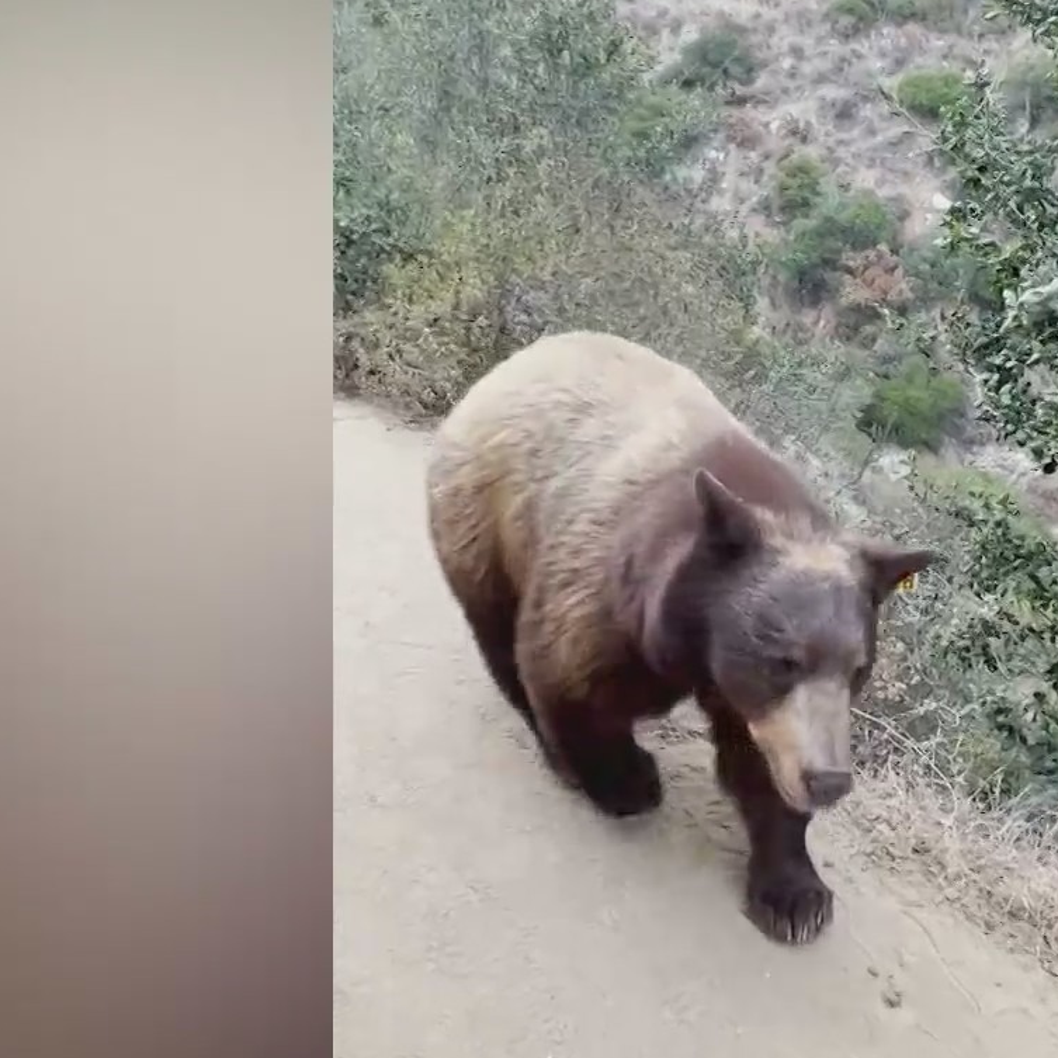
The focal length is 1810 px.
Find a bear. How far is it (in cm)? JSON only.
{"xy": [663, 592], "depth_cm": 329.0}
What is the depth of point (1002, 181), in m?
3.256
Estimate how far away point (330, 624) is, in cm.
336.9
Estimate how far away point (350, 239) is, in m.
3.412
